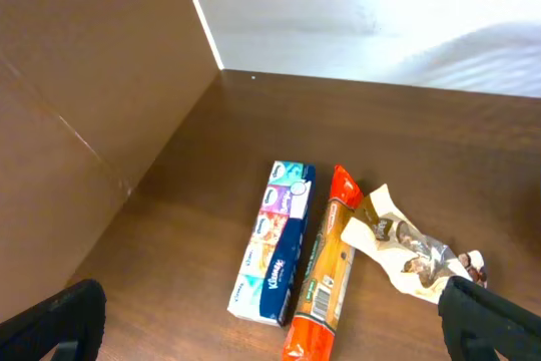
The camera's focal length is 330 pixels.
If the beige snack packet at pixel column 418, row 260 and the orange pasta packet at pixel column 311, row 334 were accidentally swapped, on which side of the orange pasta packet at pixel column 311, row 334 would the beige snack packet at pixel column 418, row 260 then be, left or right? left
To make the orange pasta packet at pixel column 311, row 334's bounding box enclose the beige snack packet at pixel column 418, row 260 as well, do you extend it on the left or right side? right
